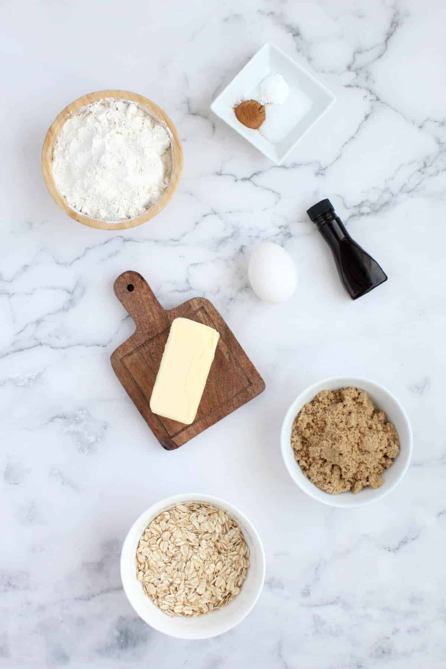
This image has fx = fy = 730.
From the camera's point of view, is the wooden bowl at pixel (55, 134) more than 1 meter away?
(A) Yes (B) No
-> (B)
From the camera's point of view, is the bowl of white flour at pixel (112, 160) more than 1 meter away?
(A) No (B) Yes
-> (A)
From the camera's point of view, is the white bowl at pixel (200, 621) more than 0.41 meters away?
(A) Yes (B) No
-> (A)
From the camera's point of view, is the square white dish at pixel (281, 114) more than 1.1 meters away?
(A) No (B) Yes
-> (A)
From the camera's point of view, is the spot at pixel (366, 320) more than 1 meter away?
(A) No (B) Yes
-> (A)
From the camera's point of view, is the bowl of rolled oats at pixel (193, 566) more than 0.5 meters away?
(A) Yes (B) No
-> (A)
